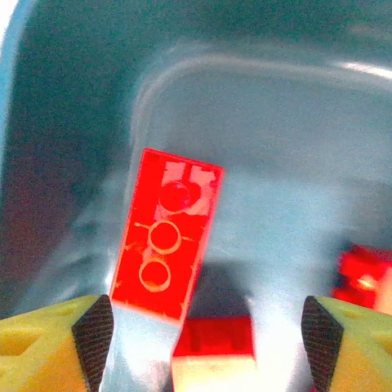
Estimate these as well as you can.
Measured from the camera, the red lego located at (166, 232) is 124 millimetres away.
The direct distance between the point at (121, 219) and the red lego located at (166, 232) works out to 31 millimetres.
The distance from the camera to the point at (131, 99) is 138 millimetres.
The estimated depth of the point at (326, 175) from the camera is 134 millimetres.
